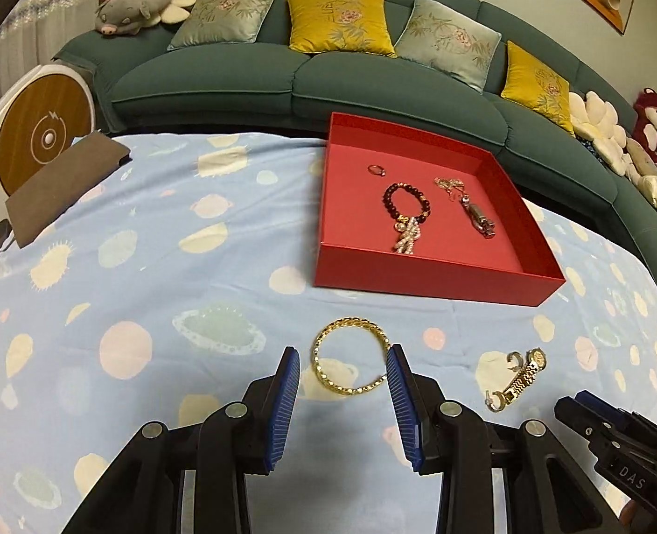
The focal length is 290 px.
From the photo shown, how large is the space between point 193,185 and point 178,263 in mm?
111

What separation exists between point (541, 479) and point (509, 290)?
0.22 metres

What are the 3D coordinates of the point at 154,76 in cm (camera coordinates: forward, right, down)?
(69.2, -60.1, -65.7)

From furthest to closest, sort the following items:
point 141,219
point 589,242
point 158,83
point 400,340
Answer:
point 158,83 → point 589,242 → point 141,219 → point 400,340

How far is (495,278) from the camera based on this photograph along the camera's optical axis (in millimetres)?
210

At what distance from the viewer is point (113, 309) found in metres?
0.19

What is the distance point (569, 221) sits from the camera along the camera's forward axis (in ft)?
1.25

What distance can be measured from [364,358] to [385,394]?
3.0 cm

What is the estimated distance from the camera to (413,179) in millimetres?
349

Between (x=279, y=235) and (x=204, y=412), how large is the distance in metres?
0.16

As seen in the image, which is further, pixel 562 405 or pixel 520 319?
pixel 520 319

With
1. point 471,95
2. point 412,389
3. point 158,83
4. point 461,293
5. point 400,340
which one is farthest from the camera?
point 471,95

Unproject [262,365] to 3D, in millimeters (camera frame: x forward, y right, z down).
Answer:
(184, -45, 66)

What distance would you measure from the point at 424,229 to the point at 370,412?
19.4cm

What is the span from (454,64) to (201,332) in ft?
4.17

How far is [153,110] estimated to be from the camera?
762 mm

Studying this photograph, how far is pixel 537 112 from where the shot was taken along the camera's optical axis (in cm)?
89.3

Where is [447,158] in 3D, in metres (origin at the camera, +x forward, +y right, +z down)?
(0.375, 0.170, -0.160)

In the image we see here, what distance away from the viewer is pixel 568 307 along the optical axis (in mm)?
256

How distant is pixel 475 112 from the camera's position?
744 millimetres

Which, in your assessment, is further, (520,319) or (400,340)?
(520,319)

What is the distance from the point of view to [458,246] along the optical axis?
0.935 feet

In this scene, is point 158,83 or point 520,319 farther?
point 158,83
